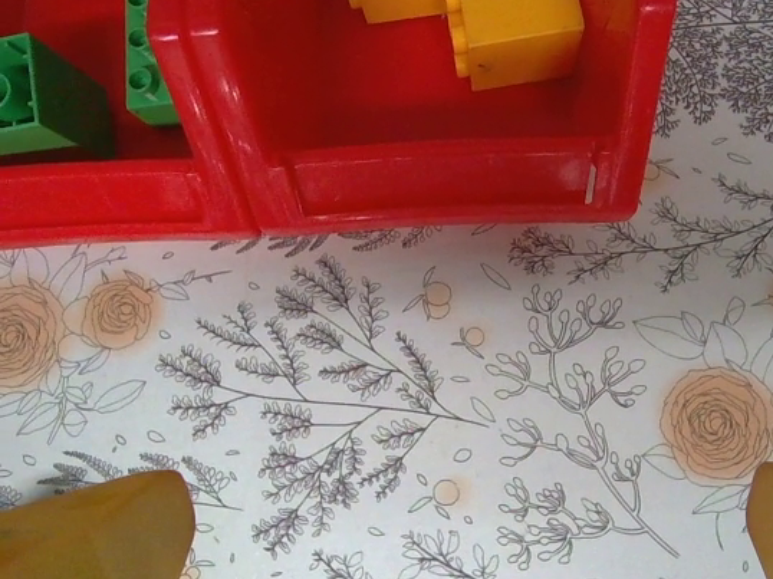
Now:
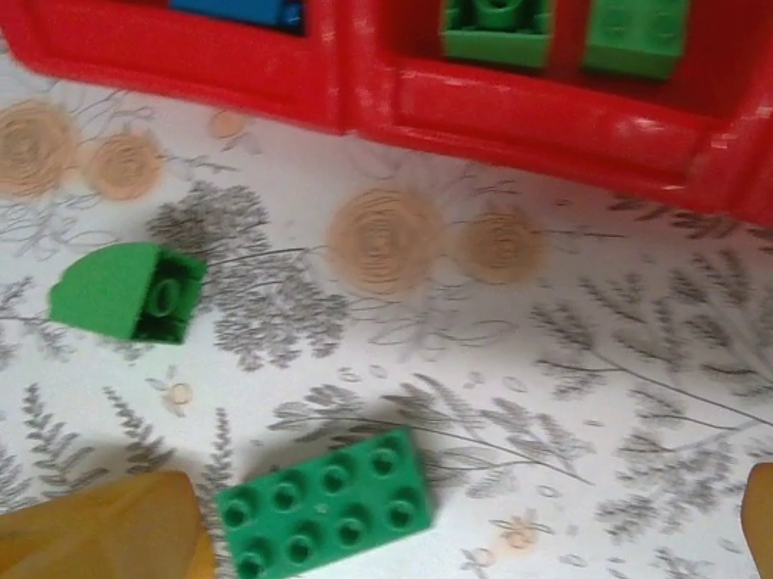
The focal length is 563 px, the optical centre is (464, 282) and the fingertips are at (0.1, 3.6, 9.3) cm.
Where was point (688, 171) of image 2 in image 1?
[200, 210]
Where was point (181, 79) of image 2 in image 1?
out of view
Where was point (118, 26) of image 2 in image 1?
out of view
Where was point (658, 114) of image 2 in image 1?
[144, 168]
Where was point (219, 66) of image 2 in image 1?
out of view
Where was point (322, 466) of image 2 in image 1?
out of view
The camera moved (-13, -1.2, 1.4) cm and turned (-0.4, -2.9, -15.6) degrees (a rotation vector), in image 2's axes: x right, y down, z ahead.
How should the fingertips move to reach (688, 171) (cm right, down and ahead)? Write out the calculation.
Match in image 1: (200, 210)
Lens distortion: small
Without the rotation = (200, 210) rotated by (0.4, 2.9, 15.6) degrees = (262, 144)
Parallax in x = 262 - 688 = -426 px
Pixels from centre = 262 - 464 = -202 px
Depth = (focal length * move right - pixels from centre * move ahead) / parallax = (563 * (-13) - (-202) * 1.4) / (-426) = (-7319 - (-282.8)) / (-426) = -7036.2 / (-426) = 16.5 cm
Right of the camera = (x - centre x) * depth / focal length = (688 - 464) * 16.5 / 563 = 6.6 cm
Down from the camera = (y - centre y) * depth / focal length = (171 - 282) * 16.5 / 563 = -3.3 cm
From the fingertips = (right, down, depth) - fingertips = (6.6, -3.3, 16.5) - (0.1, 3.6, 9.3) = (6.5, -6.9, 7.2) cm
Between the fingers? no
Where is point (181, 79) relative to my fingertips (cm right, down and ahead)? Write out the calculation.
Match in image 1: out of view, so can't triangulate
Depth: about 18.2 cm
Right of the camera = (x - centre x) * depth / focal length = (181 - 464) * 18.2 / 563 = -9.1 cm
Down from the camera = (y - centre y) * depth / focal length = (79 - 282) * 18.2 / 563 = -6.6 cm
From the fingertips = (right, down, depth) - fingertips = (-9.1, -6.6, 18.2) - (0.1, 3.6, 9.3) = (-9.2, -10.2, 8.9) cm
Between the fingers? no
